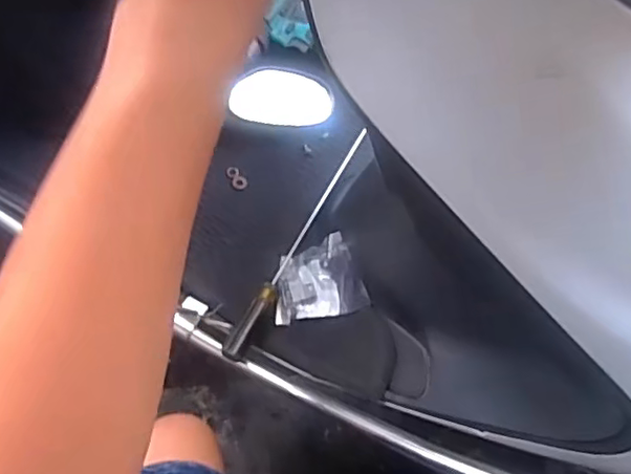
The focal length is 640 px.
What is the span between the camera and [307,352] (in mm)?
681

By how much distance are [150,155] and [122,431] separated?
10.5 centimetres

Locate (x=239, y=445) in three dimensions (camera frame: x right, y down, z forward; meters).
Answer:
(-0.111, 0.304, 0.932)

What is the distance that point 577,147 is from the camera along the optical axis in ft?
0.946

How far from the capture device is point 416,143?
0.996 ft

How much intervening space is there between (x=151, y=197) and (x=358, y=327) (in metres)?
0.463

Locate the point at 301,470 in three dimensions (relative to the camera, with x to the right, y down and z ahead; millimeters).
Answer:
(-20, 336, 920)

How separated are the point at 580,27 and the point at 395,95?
0.268 ft

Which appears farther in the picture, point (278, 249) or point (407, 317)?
point (278, 249)

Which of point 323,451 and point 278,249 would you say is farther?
point 323,451

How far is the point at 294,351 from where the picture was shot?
691 mm

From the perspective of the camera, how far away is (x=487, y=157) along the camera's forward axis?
300 millimetres

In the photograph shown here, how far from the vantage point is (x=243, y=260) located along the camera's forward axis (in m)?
0.790

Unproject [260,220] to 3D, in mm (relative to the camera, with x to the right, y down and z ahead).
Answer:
(-69, -20, 800)

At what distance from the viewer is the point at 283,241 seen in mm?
804

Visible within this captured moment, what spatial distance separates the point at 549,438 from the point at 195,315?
1.296 feet

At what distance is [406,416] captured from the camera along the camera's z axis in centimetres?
58.5

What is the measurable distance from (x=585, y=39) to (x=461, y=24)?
51mm

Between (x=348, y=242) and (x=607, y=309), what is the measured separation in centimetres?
37.6

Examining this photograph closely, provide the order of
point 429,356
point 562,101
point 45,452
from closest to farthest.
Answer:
1. point 45,452
2. point 562,101
3. point 429,356

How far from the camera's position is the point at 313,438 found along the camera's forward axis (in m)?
0.934

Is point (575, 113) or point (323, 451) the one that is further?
point (323, 451)

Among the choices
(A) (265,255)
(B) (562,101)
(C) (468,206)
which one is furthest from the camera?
(A) (265,255)
